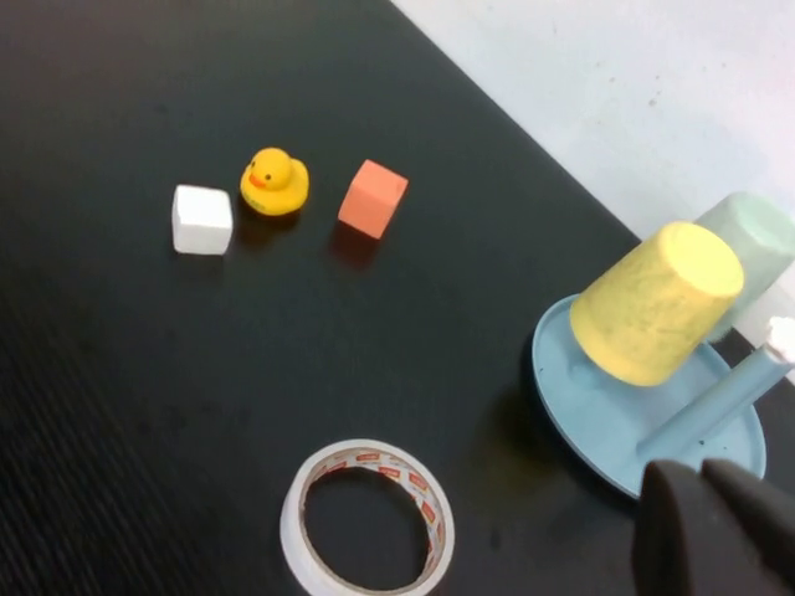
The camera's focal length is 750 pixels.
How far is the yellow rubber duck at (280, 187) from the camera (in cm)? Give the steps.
True size: about 4.4 cm
Opposite edges: (246, 166), (303, 201)
Size in the image = sqrt((303 - 246)^2 + (201 - 166)^2) = 67 px
Depth = focal length * true size / size in the image = 750 * 4.4 / 67 = 49.3 cm
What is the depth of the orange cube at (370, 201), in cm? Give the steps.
True size: about 4.6 cm
Opposite edges: (357, 228), (387, 169)
Size in the image = sqrt((387 - 357)^2 + (228 - 169)^2) = 66 px
Depth = focal length * true size / size in the image = 750 * 4.6 / 66 = 52.3 cm
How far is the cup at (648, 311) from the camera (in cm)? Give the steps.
True size: about 9.7 cm
Opposite edges: (596, 364), (720, 240)
Size in the image = sqrt((720 - 596)^2 + (364 - 240)^2) = 175 px
Depth = focal length * true size / size in the image = 750 * 9.7 / 175 = 41.6 cm
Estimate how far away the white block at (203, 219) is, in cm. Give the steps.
True size: about 4.2 cm
Opposite edges: (203, 188), (203, 253)
Size in the image = 253 - 188 = 65 px
Depth = focal length * true size / size in the image = 750 * 4.2 / 65 = 48.5 cm
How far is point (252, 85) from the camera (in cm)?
58.9
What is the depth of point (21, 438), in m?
0.36
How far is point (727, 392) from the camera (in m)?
0.43
